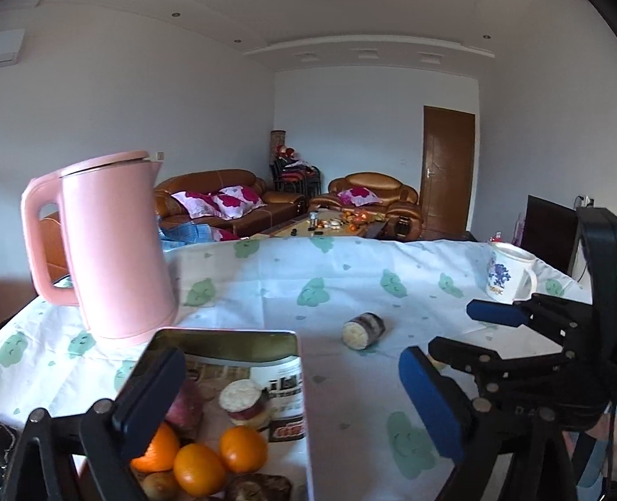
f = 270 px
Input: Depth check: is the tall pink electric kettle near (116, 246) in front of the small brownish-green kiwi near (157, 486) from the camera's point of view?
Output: no
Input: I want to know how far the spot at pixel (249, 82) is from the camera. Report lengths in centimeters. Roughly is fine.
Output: about 363 centimeters
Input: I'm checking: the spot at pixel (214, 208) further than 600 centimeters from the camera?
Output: no
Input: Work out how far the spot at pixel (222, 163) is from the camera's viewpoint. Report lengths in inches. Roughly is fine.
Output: about 136 inches
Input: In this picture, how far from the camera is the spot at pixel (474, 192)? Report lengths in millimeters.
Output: about 3733 millimeters
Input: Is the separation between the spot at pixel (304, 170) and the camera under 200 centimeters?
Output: no
